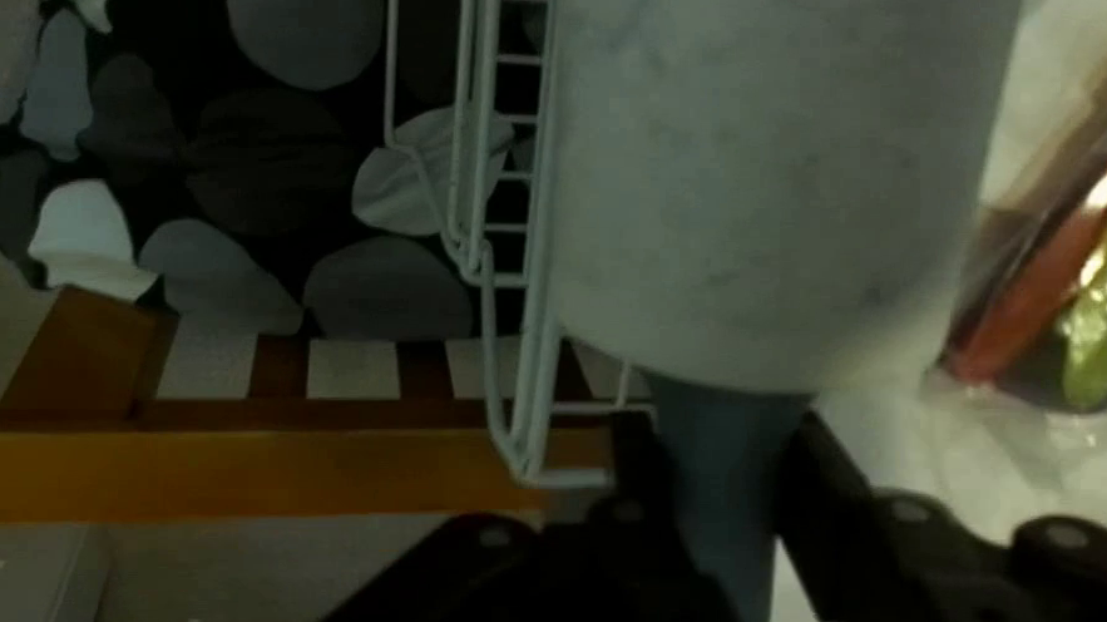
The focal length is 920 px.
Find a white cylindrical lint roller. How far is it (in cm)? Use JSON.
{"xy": [781, 54], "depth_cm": 10.8}
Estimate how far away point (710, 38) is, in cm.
11.0
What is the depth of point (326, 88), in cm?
57.0
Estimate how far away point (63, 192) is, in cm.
65.9
